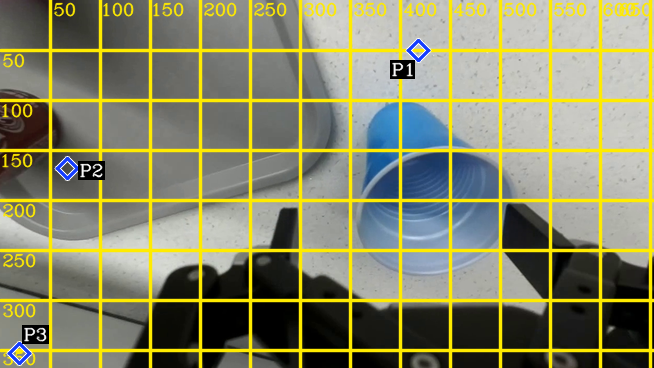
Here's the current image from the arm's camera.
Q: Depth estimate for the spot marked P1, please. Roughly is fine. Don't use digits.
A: Two hundred eighty-four millimetres
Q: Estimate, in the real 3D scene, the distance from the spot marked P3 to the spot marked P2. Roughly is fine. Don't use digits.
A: One hundred eighty-three millimetres
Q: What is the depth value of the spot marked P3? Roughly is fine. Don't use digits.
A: Three hundred fifty-eight millimetres
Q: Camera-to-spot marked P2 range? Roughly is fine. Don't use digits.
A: Three hundred thirty-two millimetres
